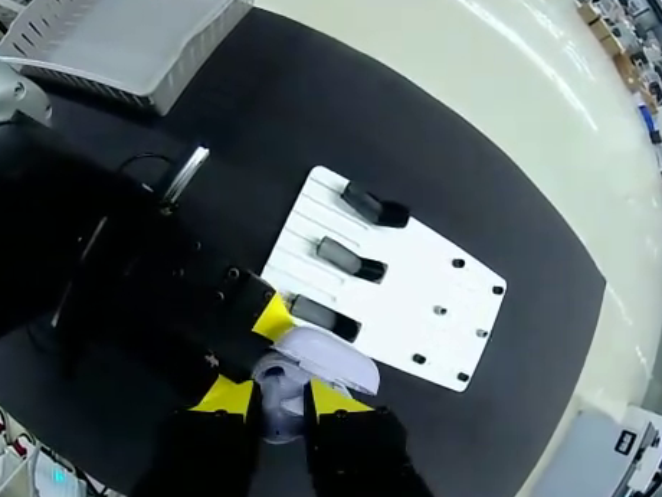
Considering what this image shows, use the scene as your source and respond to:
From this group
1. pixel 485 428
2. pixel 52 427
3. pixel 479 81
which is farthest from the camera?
pixel 479 81

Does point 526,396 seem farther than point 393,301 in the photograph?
Yes

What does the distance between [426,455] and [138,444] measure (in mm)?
370

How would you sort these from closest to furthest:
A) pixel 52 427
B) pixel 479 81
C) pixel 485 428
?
1. pixel 52 427
2. pixel 485 428
3. pixel 479 81

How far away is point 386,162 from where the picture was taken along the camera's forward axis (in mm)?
336

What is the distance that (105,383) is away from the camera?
23.9cm

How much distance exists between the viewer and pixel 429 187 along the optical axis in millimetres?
348

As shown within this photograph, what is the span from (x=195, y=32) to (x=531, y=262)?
0.514 meters

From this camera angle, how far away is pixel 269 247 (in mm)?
297

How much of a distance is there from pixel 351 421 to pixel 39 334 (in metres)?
0.370

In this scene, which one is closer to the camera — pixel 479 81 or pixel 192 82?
pixel 192 82

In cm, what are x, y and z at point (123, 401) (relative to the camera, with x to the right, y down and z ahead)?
(-22.3, 16.4, 24.3)

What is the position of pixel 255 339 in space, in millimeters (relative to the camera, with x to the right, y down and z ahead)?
(-32, 39, 125)

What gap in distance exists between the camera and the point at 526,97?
0.432 meters

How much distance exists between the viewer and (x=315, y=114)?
1.050ft

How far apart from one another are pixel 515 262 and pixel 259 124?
38.0 cm

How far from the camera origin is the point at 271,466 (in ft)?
0.920

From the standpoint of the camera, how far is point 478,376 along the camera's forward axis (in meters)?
0.355

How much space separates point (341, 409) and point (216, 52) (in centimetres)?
38.5

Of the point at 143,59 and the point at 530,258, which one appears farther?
the point at 530,258

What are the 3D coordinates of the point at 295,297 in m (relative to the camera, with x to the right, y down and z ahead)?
(-0.032, 0.045, 0.275)

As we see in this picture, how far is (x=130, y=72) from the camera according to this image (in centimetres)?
27.2

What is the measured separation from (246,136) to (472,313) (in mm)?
335
